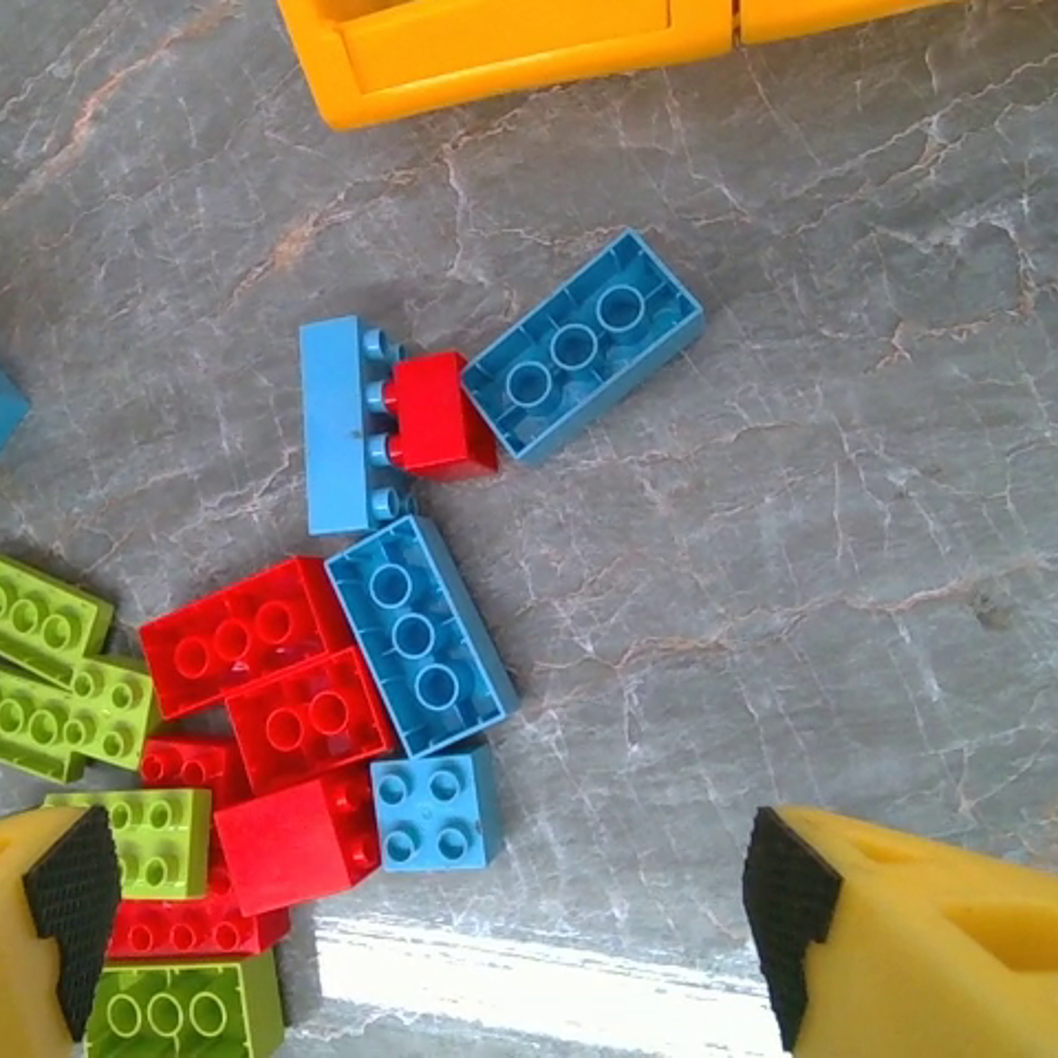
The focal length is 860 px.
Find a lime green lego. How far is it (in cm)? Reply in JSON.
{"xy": [159, 825], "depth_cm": 26.1}
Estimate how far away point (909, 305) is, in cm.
23.0
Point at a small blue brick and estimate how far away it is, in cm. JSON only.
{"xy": [439, 810], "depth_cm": 24.5}
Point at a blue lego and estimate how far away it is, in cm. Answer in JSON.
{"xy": [624, 314], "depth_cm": 23.9}
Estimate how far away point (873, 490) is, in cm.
23.0
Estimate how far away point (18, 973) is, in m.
0.073
